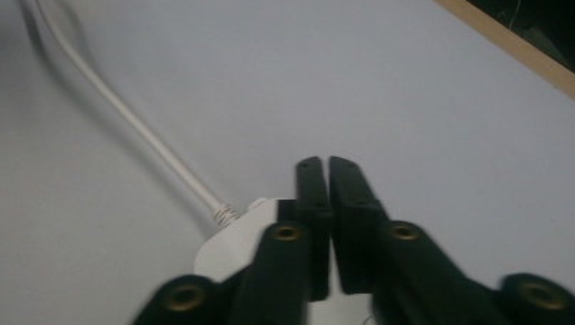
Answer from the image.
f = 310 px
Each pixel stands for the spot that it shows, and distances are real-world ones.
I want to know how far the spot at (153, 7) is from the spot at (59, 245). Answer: 10.2 inches.
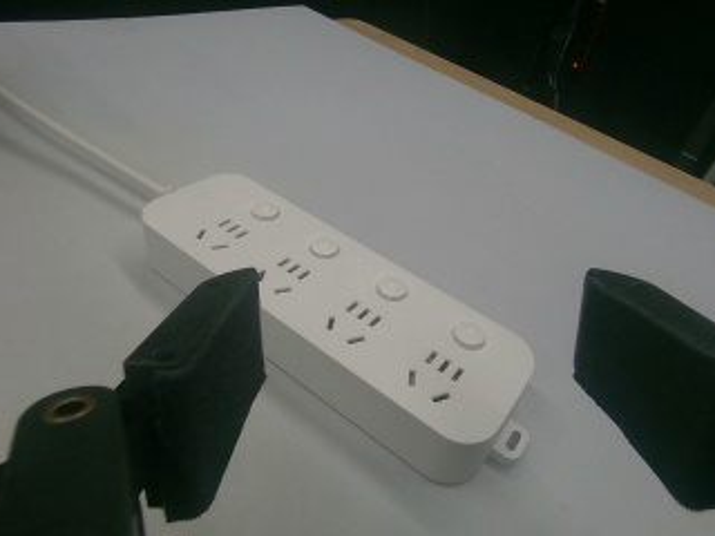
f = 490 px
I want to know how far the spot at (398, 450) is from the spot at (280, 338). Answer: 2.7 inches.
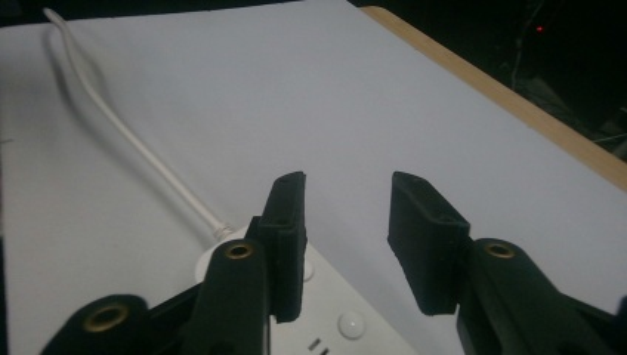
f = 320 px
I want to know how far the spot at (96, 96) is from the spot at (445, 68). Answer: 17.3 inches.
